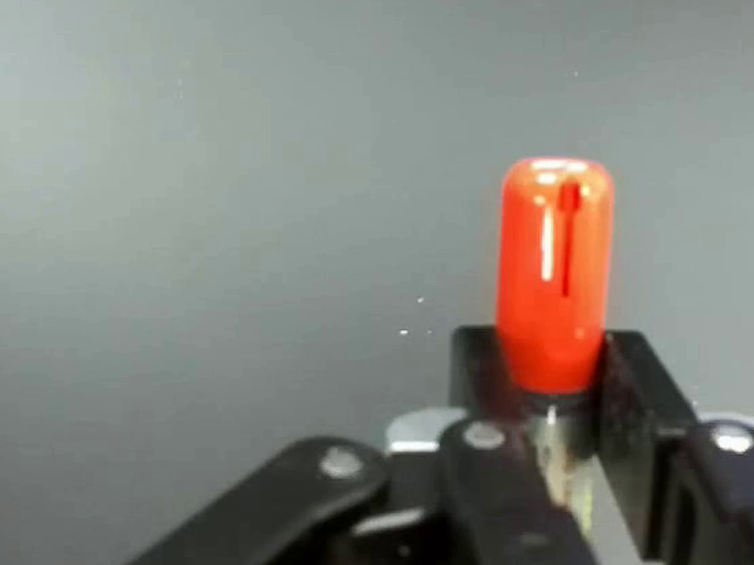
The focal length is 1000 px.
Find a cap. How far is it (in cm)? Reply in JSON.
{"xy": [555, 272], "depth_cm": 15.5}
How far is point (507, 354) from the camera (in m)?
0.16
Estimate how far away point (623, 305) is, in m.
0.34
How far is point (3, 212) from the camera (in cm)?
33.9
